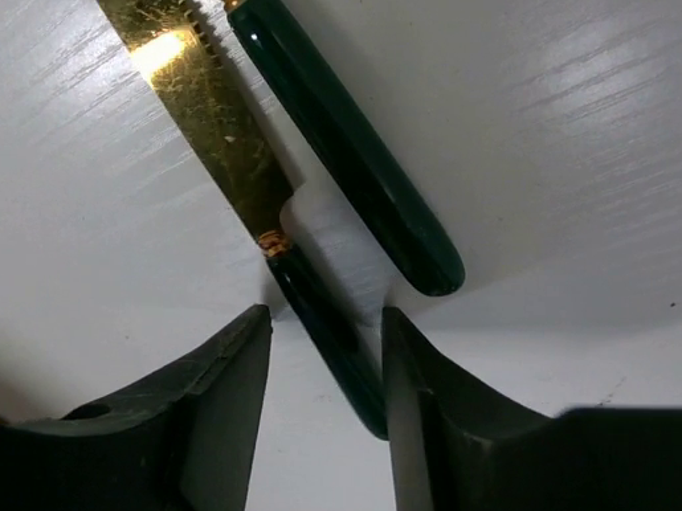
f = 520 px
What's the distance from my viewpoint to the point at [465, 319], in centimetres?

~14.8 cm

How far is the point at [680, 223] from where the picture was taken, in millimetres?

~122 mm

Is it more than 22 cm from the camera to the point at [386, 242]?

No

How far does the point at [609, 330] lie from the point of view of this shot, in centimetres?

~14.6 cm

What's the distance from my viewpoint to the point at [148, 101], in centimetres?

~11.5 cm

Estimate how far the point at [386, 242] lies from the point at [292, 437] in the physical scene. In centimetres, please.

~10.4 cm

